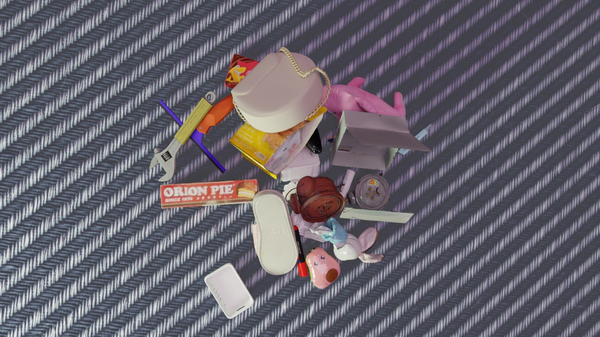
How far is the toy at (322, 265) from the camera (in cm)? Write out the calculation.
Edges: (306, 254), (334, 281)
Actual span ≈ 10.4 cm
Span in the image = sqrt((334 - 306)^2 + (281 - 254)^2) = 39 px
Focal length ≈ 430 px
Depth = focal length * actual span / span in the image = 430 * 10.4 / 39 = 114.7 cm
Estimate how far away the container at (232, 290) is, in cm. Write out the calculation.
Edges: (216, 269), (242, 311)
Actual span ≈ 13.2 cm
Span in the image = sqrt((242 - 216)^2 + (311 - 269)^2) = 49 px
Depth = focal length * actual span / span in the image = 430 * 13.2 / 49 = 115.8 cm
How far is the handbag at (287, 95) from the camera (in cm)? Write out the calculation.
Edges: (313, 61), (250, 125)
Actual span ≈ 22.2 cm
Span in the image = sqrt((313 - 250)^2 + (125 - 61)^2) = 90 px
Depth = focal length * actual span / span in the image = 430 * 22.2 / 90 = 106.1 cm
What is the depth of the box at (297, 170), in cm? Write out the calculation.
Edges: (318, 156), (282, 192)
Actual span ≈ 13.8 cm
Span in the image = sqrt((318 - 282)^2 + (192 - 156)^2) = 51 px
Depth = focal length * actual span / span in the image = 430 * 13.8 / 51 = 116.4 cm
